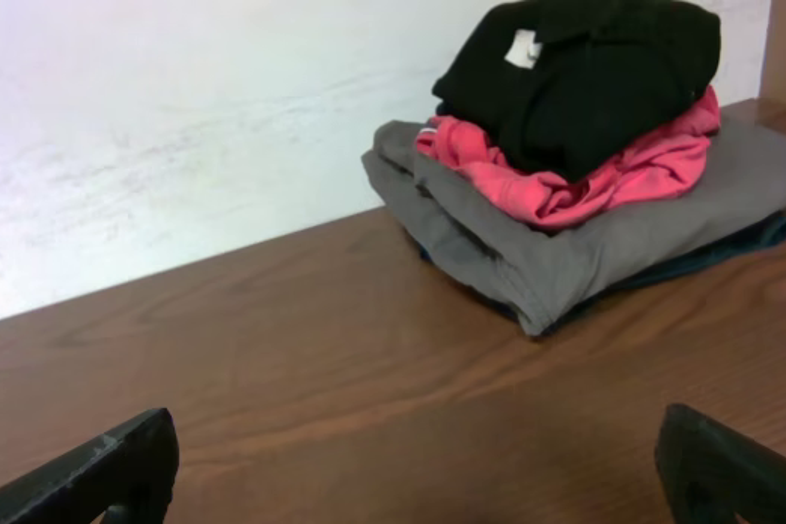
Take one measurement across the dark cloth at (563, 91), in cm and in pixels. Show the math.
True size ≈ 20.5 cm
Opposite edges: (434, 91), (703, 91)
Size in pixels = 703 − 434 = 269 px
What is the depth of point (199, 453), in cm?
34.0
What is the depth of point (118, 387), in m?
0.429
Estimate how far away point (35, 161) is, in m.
0.528
